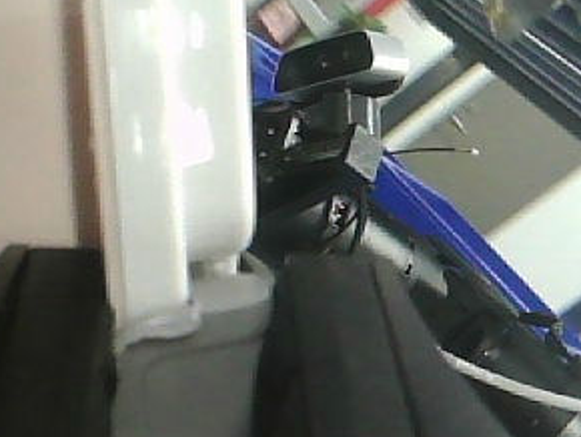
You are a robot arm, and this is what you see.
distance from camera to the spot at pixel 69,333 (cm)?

9.4cm

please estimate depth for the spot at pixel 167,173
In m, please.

0.100m

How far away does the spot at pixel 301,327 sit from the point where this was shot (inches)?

3.7in

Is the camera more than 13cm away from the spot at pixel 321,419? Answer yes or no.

no

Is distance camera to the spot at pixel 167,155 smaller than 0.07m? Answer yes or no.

no

